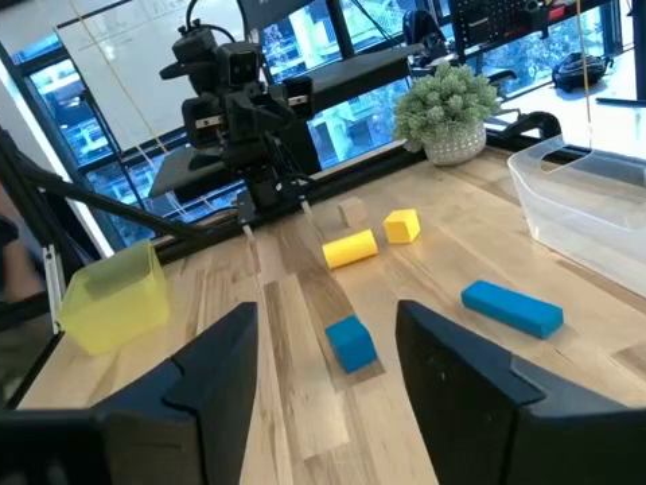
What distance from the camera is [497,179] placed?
599mm

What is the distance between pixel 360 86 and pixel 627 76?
322.0 cm

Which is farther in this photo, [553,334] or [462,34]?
[462,34]

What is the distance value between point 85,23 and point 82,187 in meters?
2.66

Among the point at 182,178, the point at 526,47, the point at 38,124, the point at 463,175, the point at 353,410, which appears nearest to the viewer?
the point at 353,410

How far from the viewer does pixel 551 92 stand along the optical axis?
3662 mm

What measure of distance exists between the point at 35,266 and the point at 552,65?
3960 millimetres

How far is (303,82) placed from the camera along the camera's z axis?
61.4 centimetres

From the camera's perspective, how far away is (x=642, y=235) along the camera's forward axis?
318 millimetres

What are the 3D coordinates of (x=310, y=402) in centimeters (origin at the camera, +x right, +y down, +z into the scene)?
(-1.1, 12.7, 34.6)

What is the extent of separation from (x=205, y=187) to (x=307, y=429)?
0.83 m

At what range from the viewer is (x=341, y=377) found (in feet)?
1.18

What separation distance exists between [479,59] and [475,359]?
258.5 cm

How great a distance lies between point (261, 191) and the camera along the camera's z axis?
0.73 meters

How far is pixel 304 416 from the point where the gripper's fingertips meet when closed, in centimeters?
25.4

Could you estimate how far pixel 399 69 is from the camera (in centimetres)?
111.4

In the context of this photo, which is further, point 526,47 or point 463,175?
point 526,47

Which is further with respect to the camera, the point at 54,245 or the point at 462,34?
the point at 462,34

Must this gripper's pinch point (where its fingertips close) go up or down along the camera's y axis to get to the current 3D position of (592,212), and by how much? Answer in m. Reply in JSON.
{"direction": "up", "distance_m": 0.049}

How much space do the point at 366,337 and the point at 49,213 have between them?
0.61 meters

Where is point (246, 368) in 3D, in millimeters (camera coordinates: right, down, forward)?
(-16, 26, 89)

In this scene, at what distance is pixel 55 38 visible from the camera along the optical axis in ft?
9.42

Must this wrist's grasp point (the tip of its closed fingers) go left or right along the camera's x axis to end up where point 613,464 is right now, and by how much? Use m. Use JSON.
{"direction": "right", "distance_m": 0.027}

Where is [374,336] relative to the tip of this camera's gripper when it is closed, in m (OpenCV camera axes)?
(0.043, 0.065, 0.285)

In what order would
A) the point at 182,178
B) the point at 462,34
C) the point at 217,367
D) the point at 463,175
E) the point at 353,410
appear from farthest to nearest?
the point at 462,34 > the point at 182,178 > the point at 463,175 > the point at 353,410 > the point at 217,367

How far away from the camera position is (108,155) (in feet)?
10.54

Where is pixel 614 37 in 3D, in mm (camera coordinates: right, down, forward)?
(2234, -1584, 3517)
